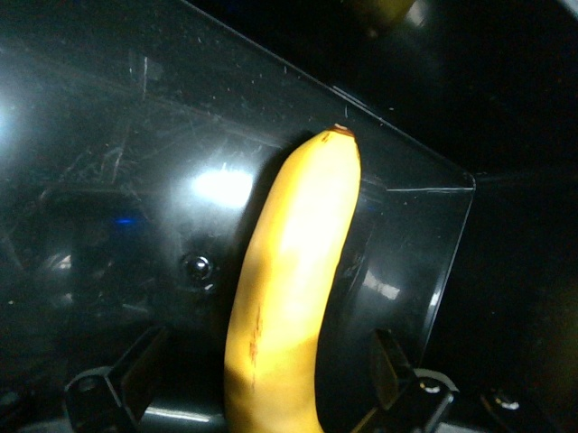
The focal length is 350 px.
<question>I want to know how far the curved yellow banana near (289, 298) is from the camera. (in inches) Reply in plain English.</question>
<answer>Around 5.4 in.</answer>
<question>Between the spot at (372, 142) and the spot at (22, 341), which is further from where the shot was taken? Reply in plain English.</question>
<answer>The spot at (372, 142), it's more distant.</answer>
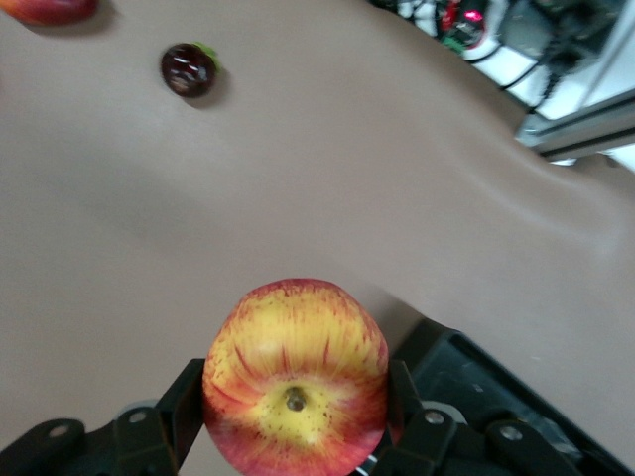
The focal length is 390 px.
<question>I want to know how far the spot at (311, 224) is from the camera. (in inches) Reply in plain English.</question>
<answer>Around 19.3 in.</answer>
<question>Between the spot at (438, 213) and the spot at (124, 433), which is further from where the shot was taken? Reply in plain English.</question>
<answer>The spot at (438, 213), it's more distant.</answer>
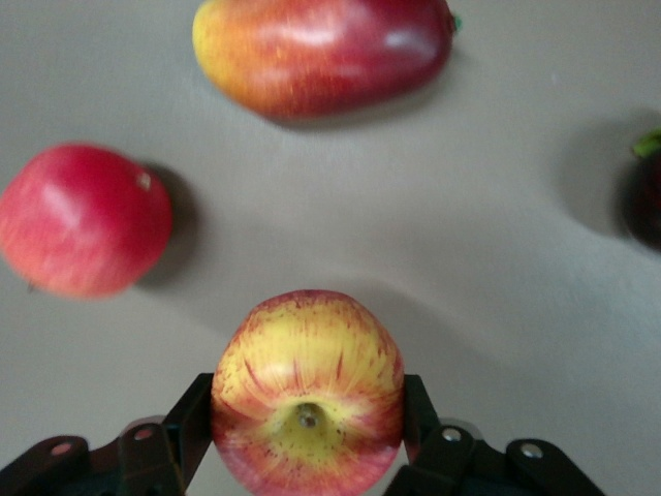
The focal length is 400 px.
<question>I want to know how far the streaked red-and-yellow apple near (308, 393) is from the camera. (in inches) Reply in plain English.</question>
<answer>Around 5.0 in.</answer>
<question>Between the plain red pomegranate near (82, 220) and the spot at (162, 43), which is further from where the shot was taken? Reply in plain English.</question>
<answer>The spot at (162, 43), it's more distant.</answer>
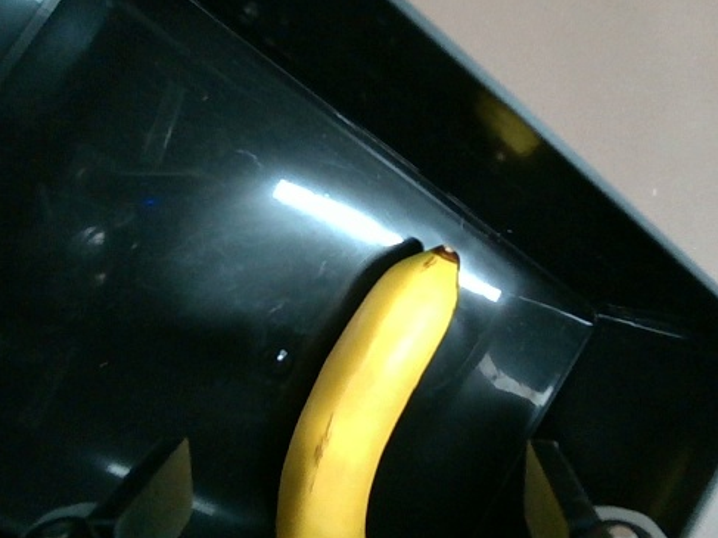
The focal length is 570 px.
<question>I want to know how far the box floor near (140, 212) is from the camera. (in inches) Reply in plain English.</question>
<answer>Around 9.2 in.</answer>
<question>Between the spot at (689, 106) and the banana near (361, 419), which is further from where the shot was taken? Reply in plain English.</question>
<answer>The spot at (689, 106), it's more distant.</answer>
